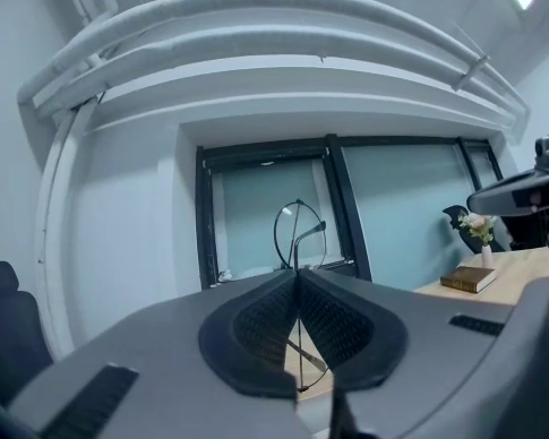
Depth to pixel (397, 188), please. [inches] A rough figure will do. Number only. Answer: 43
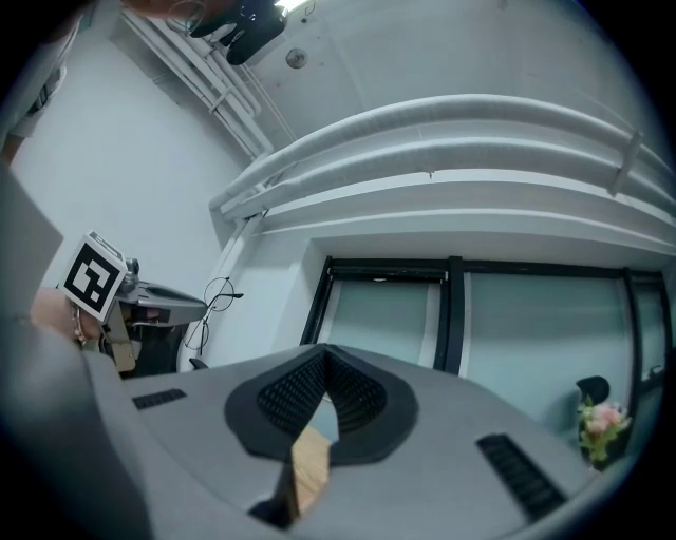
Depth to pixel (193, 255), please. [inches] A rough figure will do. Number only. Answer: 48
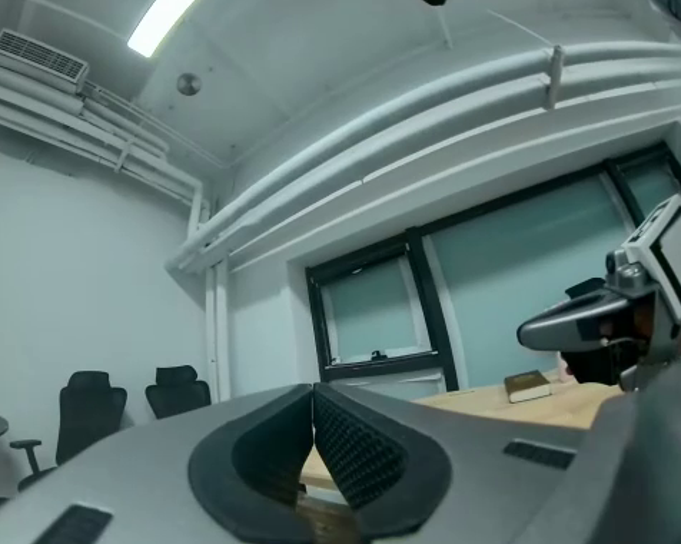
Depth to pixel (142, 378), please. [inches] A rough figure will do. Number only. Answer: 44
